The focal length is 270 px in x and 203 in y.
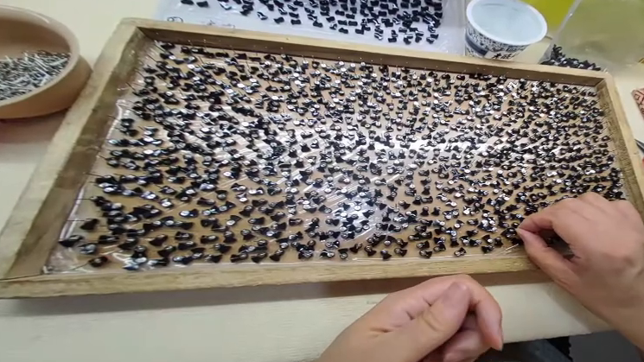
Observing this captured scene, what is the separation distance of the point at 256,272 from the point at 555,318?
235 mm

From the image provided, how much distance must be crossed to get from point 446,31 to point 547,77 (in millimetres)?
136

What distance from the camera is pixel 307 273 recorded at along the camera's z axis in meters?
0.207

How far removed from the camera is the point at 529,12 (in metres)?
0.216

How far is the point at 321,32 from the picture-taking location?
0.297m

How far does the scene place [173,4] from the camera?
0.325 meters

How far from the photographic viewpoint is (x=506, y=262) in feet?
0.589

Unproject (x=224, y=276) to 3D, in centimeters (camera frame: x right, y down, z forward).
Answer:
(-5.4, 8.0, 21.8)

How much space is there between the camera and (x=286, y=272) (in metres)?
0.211

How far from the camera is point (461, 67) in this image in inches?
9.63

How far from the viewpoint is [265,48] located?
0.283m

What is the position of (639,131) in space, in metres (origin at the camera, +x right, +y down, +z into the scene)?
(0.360, -0.077, 0.205)

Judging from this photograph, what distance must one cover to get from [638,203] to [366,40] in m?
0.356

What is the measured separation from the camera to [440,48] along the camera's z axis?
269mm

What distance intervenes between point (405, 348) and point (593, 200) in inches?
6.83

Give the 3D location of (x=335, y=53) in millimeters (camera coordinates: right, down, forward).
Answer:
(14, -159, 267)
